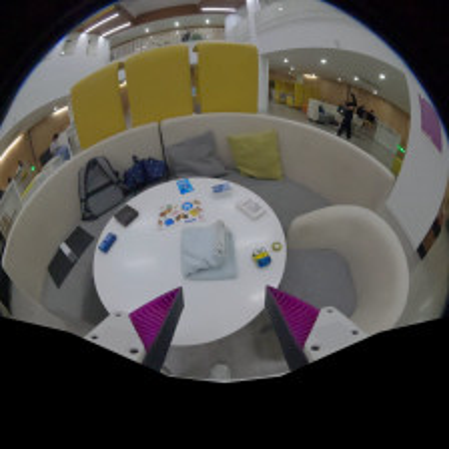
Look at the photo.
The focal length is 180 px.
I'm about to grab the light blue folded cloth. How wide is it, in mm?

about 187 mm

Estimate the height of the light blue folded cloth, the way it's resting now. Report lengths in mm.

about 53 mm

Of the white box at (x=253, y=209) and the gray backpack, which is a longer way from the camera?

the gray backpack

